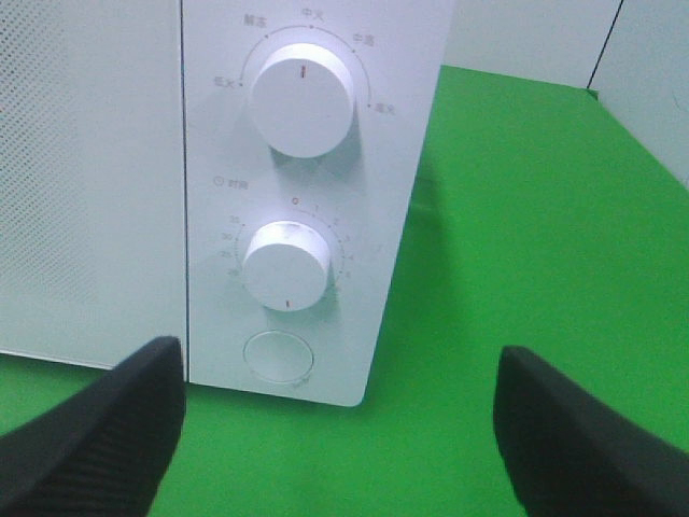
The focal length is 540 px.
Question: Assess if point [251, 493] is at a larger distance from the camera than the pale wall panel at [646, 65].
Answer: no

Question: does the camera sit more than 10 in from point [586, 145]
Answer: yes

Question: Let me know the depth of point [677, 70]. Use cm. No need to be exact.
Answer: ~69 cm

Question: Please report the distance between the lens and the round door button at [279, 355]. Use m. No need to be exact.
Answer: ~0.26 m

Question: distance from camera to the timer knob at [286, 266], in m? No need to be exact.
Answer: ~0.22 m

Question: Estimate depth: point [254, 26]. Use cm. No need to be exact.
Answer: ~19 cm

